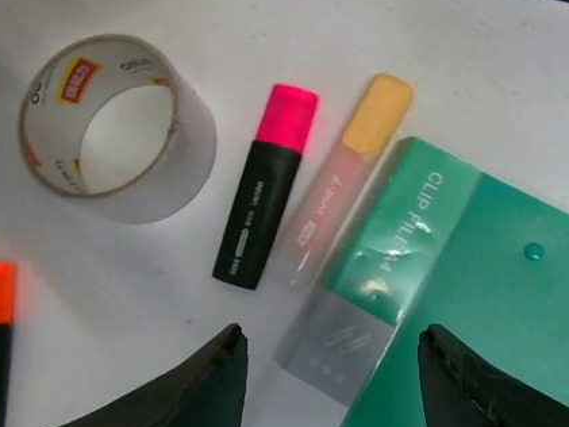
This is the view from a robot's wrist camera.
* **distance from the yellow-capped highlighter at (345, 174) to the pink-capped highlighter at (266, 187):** 3.9 cm
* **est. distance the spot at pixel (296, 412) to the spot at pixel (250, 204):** 10.2 cm
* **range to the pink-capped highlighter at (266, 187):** 26.7 cm
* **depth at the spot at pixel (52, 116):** 28.7 cm
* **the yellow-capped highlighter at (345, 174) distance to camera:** 26.1 cm
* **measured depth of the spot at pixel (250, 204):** 26.7 cm
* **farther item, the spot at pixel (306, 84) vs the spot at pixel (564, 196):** the spot at pixel (306, 84)
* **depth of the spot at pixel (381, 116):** 26.1 cm
